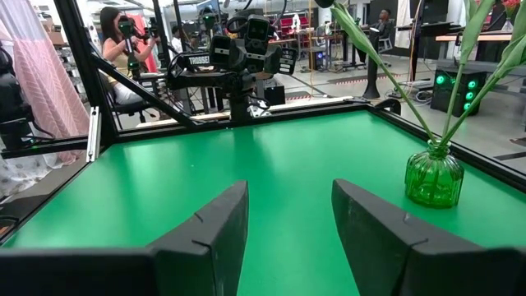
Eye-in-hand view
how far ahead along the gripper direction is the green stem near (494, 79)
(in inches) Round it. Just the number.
8
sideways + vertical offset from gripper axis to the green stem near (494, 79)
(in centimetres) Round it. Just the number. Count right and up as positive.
(25, 2)
